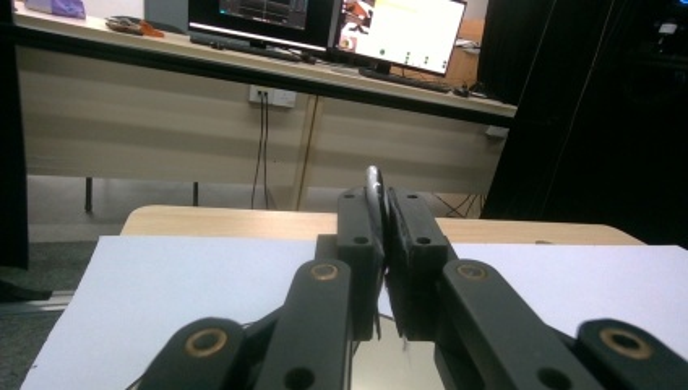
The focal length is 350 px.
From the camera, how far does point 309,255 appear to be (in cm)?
32.5

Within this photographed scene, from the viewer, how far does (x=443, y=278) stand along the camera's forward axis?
0.071 m

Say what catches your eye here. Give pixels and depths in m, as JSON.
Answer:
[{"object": "white-covered desk", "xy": [179, 293], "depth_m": 0.250}]

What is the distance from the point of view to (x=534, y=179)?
141.3cm

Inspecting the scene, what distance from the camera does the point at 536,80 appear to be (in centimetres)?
124.4

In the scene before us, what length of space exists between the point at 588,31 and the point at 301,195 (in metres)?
1.190

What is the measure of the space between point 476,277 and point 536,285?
13.75 inches

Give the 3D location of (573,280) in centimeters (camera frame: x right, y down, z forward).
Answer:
(25.6, 9.5, 39.0)

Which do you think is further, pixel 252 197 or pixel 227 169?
pixel 252 197

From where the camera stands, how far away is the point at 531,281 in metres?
0.368

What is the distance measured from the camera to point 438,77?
6.033 feet

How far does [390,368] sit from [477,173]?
5.677ft

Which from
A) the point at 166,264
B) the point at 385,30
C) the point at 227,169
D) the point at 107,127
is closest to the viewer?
the point at 166,264

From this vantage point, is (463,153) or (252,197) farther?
(463,153)

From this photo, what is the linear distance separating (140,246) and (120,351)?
0.106 m

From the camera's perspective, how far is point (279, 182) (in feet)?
4.684

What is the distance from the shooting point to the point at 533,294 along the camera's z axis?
345 millimetres

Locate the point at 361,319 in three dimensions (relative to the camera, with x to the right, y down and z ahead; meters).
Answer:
(0.004, 0.028, 0.080)
